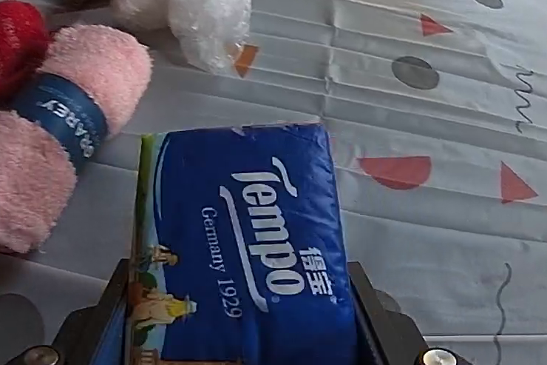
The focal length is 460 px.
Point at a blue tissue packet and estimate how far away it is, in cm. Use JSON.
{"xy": [239, 304], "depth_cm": 9.4}
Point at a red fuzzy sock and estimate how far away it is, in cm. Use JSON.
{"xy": [1, 47], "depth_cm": 22.5}
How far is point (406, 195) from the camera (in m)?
0.199
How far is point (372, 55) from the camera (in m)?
0.264
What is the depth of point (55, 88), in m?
0.182
